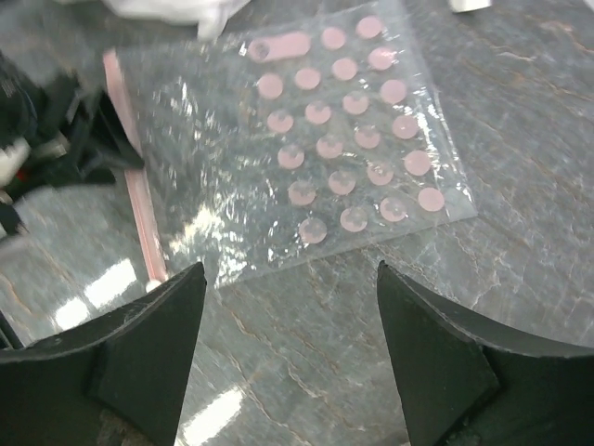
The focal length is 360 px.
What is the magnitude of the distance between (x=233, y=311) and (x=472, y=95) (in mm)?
342

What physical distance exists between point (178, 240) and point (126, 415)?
0.282 m

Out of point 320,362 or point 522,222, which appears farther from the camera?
point 522,222

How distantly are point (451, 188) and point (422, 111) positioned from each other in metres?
0.089

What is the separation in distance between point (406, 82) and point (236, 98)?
0.186 meters

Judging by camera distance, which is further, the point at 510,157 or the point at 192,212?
the point at 510,157

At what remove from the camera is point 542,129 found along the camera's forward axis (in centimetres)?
39.1

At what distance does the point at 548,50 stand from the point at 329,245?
34.0cm

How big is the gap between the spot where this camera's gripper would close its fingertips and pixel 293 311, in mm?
204

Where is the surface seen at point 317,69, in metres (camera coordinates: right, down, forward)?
(0.024, -0.167, 0.391)

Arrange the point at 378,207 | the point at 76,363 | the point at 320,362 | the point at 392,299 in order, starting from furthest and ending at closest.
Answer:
the point at 378,207
the point at 320,362
the point at 392,299
the point at 76,363

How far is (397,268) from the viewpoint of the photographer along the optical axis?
0.356 metres

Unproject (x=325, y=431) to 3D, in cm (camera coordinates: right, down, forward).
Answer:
(2.7, 18.7, 32.5)

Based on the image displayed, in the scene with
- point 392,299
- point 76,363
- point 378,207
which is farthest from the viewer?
point 378,207

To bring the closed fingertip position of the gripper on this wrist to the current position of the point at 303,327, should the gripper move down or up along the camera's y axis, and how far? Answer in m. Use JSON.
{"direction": "down", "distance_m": 0.077}

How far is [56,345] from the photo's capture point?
0.240 feet

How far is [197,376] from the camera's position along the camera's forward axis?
32.9 centimetres

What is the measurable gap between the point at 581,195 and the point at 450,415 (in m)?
0.406

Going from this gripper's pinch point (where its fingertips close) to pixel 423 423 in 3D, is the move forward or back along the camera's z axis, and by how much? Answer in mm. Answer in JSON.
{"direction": "back", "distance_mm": 51}

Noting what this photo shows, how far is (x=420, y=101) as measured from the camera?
0.390 meters

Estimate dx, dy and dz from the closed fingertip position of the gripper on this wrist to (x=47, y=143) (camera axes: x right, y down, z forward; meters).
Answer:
(-0.152, -0.071, 0.075)

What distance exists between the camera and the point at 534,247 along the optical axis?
366 mm

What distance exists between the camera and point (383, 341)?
13.46 inches

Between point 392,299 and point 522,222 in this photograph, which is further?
point 522,222

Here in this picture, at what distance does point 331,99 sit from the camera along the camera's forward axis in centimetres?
38.5

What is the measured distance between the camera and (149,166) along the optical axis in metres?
0.363

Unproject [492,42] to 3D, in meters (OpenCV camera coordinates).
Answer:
(0.224, -0.206, 0.408)
